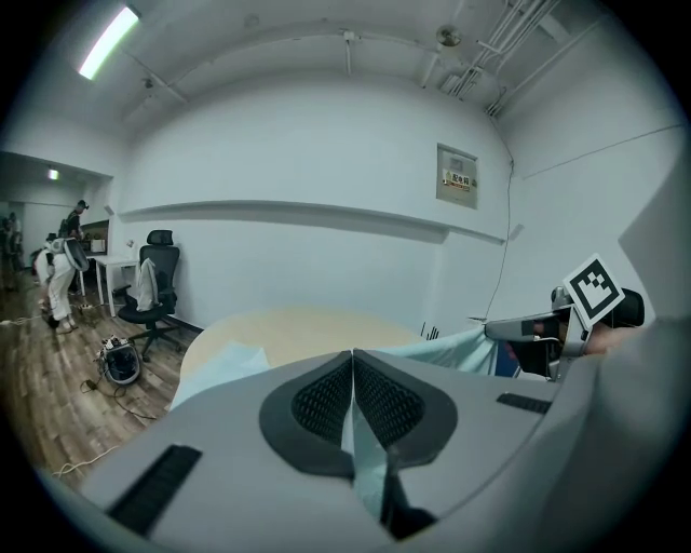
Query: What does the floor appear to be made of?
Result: Wood or wood-effect planks.
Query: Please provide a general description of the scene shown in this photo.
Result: The photo shows a wide, fisheye view of a white-walled room with exposed pipes along the ceiling. A gripper in the foreground holds pale blue fabric over a light-coloured table, and a second device bearing a black-and-white square marker is visible on the right. On the left, there are an office chair, a white desk and people in the background.
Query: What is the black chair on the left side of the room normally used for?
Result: It is normally used for sitting, typically while working at a desk.
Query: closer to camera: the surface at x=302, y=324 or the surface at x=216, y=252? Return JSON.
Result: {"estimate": "surface at x=302, y=324"}
